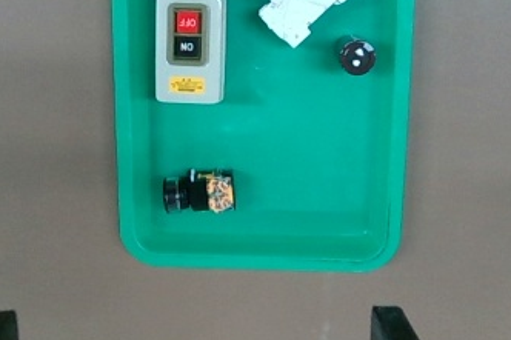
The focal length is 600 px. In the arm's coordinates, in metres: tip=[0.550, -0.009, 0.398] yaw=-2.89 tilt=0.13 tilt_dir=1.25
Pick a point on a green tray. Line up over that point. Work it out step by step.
Green tray: at (311, 137)
Spot straight below the gripper: (255, 75)
Error right in the image ≈ 0.052 m
Error up in the image ≈ -0.061 m
Image right, in the arm's axes = (cos(yaw), sin(yaw)) = (cos(-2.89), sin(-2.89)) = (-0.969, -0.249)
Image up, in the arm's axes = (-sin(yaw), cos(yaw)) = (0.249, -0.969)
Move = error right × image right + error up × image up = 0.052 × (-0.969, -0.249) + (-0.061) × (0.249, -0.969) = (-0.066, 0.046) m
Target = tip + move = (0.550, -0.009) + (-0.066, 0.046) = (0.484, 0.037) m
Distance to move = √((-0.066)² + 0.046²) = 0.080 m
Lined up already (within 0.02 m)? 0.080 ≥ 0.02, so no
